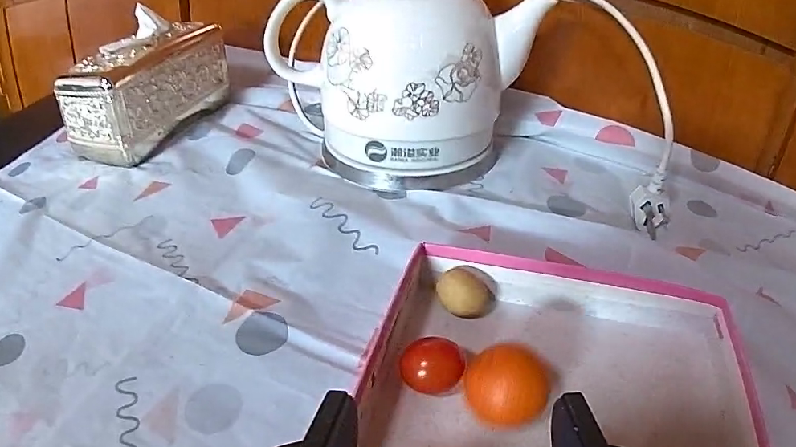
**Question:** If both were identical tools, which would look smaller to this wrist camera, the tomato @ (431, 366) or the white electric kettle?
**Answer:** the white electric kettle

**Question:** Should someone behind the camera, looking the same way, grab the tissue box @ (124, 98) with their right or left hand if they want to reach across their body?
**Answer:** right

